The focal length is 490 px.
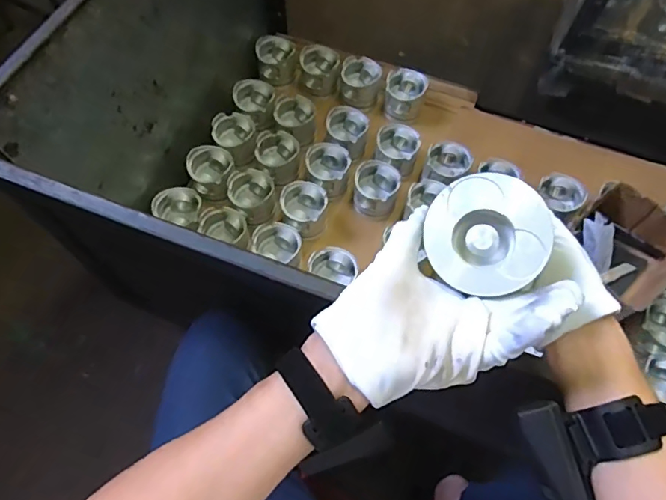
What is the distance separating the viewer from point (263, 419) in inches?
12.18

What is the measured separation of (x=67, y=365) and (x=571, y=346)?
1.164 metres

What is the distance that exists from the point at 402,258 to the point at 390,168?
683 millimetres

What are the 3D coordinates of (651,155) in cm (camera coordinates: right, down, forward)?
(83.4, -24.8, 127.4)

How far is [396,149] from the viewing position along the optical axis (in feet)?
3.478

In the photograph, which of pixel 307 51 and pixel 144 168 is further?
pixel 307 51

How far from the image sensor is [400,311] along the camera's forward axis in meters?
0.329

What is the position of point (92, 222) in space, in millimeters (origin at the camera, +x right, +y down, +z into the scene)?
(-495, -56, 999)

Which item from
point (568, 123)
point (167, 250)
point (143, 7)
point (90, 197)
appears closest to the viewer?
point (90, 197)

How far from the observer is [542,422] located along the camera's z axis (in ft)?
1.139

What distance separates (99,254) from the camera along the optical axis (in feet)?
3.466

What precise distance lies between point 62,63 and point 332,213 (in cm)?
55.1

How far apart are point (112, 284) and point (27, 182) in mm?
646

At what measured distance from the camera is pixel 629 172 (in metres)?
1.068

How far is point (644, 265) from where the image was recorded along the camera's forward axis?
0.882m

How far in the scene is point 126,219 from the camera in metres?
0.511

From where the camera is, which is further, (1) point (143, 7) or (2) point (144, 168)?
(2) point (144, 168)

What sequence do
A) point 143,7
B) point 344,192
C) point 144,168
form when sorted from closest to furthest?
1. point 143,7
2. point 144,168
3. point 344,192

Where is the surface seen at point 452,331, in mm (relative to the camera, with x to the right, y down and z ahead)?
(82, 57, 336)

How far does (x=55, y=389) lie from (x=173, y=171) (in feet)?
2.053

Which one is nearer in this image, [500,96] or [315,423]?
[315,423]

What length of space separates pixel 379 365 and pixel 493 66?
1.481 metres

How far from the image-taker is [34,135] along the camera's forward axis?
0.649 m
